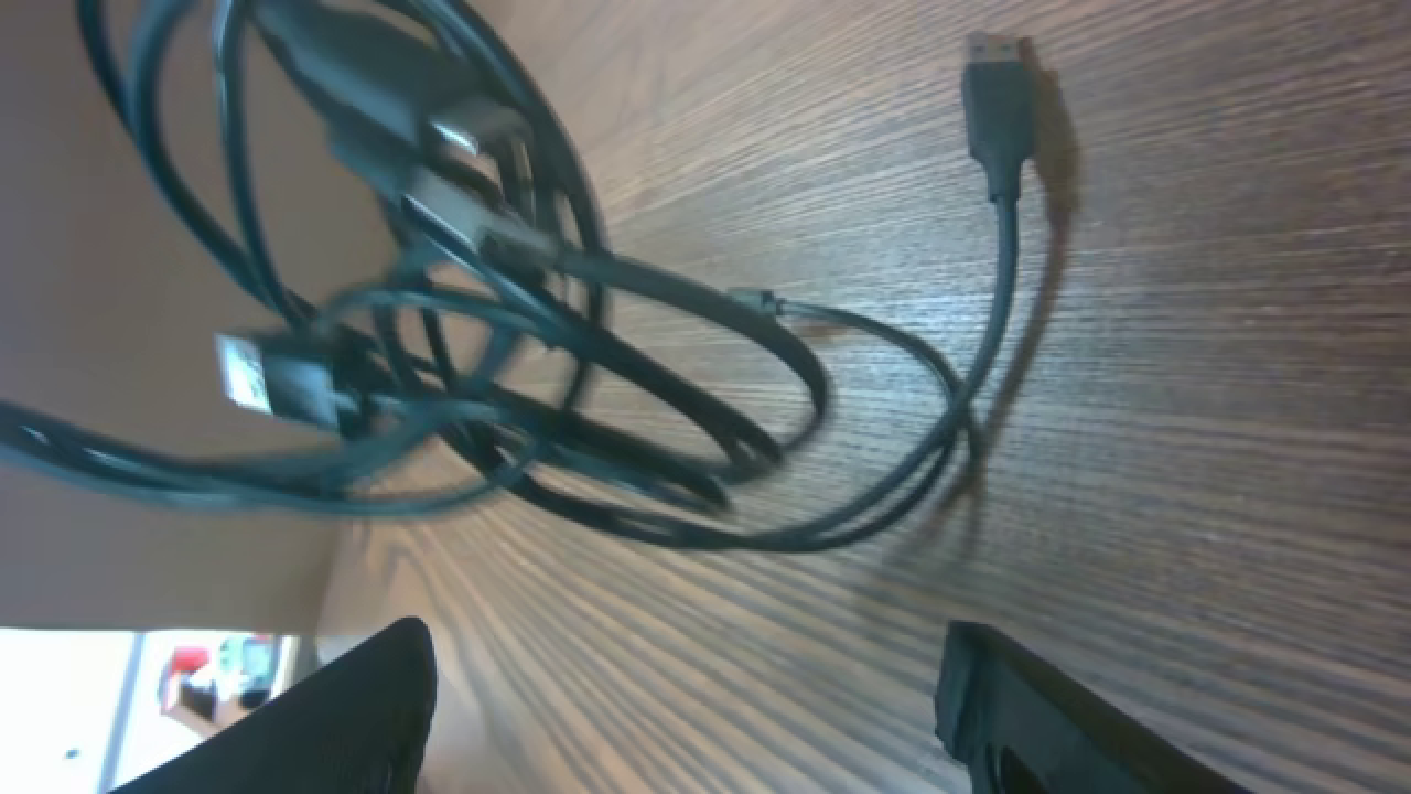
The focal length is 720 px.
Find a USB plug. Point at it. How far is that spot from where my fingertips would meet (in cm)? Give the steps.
Where the fingertips would meet: pixel (697, 657), depth: about 9.5 cm
USB plug: pixel (997, 84), depth: about 17.1 cm
Ahead = object depth - fingertip depth = 17.1 - 9.5 = 7.6 cm
Right of the fingertips: about 7.2 cm
Down from the fingertips: about -10.9 cm
Straight-line distance = sqrt(ahead^2 + right^2 + down^2) = sqrt(7.6^2 + 7.2^2 + (-10.9)^2) = 15.1 cm
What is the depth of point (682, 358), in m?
0.276
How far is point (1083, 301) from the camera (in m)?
0.149
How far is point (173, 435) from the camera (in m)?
0.754
